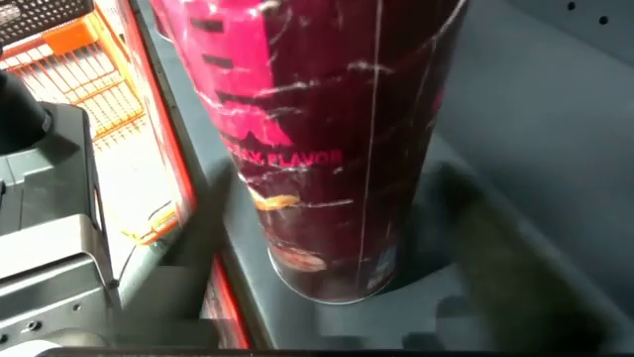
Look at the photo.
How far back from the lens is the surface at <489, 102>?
8.6 in.
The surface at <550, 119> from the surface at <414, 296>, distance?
5.8 in.
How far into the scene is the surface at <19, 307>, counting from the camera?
12.2 in.
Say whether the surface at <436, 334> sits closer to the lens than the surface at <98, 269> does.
Yes.
